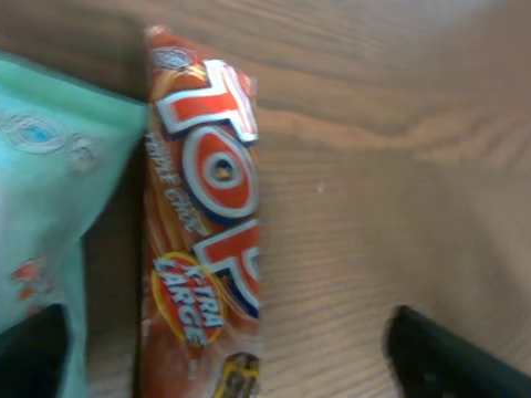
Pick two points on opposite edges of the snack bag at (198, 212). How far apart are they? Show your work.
Real size: about 3.9 cm
Opposite edges: (146, 212), (257, 212)
Apparent size = 257 - 146 = 111 px
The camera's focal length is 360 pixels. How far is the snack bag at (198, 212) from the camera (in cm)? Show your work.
Distance = focal length * real size / apparent size = 360 * 3.9 / 111 = 12.6 cm
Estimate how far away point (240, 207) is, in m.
0.126
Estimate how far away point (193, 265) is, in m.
0.122
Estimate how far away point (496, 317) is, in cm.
25.5
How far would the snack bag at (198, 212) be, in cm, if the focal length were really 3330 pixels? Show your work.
Distance = focal length * real size / apparent size = 3330 * 3.9 / 111 = 117.0 cm
